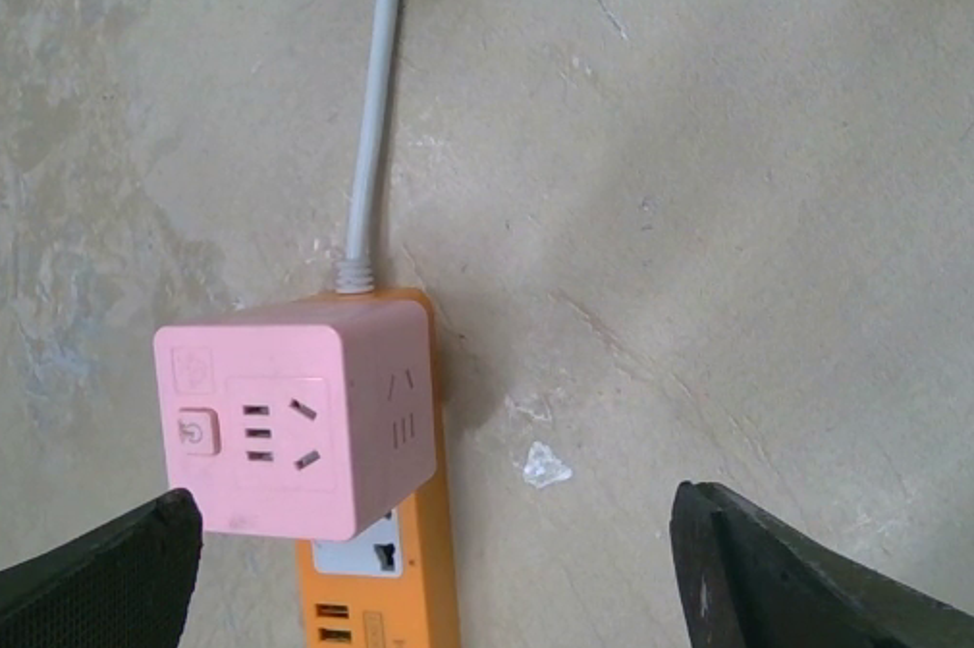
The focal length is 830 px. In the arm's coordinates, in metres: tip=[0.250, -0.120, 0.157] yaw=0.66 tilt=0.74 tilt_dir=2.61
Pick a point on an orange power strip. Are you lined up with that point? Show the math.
Orange power strip: at (380, 621)
Where the gripper would land if it went straight down: (599, 366)
Gap right in the image ≈ -0.069 m
Gap up in the image ≈ -0.091 m
Image right, in the arm's axes = (cos(yaw), sin(yaw)) = (cos(0.66), sin(0.66)) = (0.790, 0.613)
Image up, in the arm's axes = (-sin(yaw), cos(yaw)) = (-0.613, 0.790)
Move = gap right * image right + gap up * image up = -0.069 * (0.790, 0.613) + (-0.091) * (-0.613, 0.790) = (0.001, -0.114) m
Goal = tip + move = (0.250, -0.120) + (0.001, -0.114) = (0.251, -0.234) m
Distance to move = sqrt(0.001^2 + (-0.114)^2) = 0.114 m
Lined up (within 0.02 m)? 0.114 >= 0.02, so no
